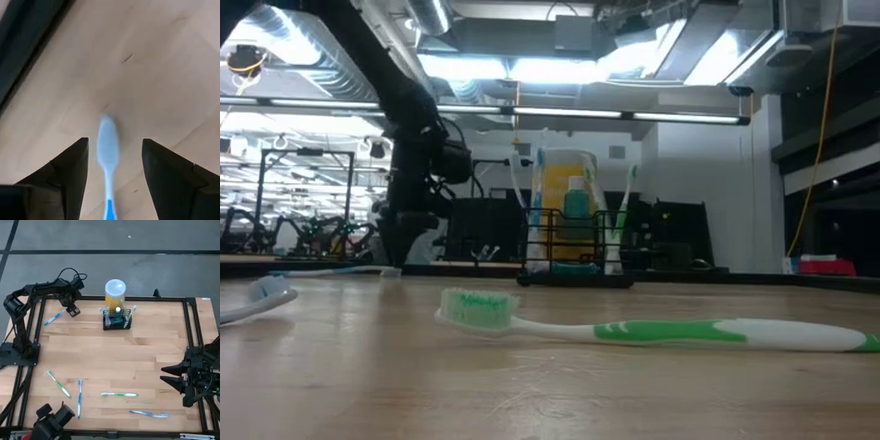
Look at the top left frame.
In the image from the wrist camera, what shift lines the gripper up on the blue toothbrush seen at column 107, row 160? Round it. Tell me briefly.
Answer:
About 0.00 meters left and 0.02 meters down.
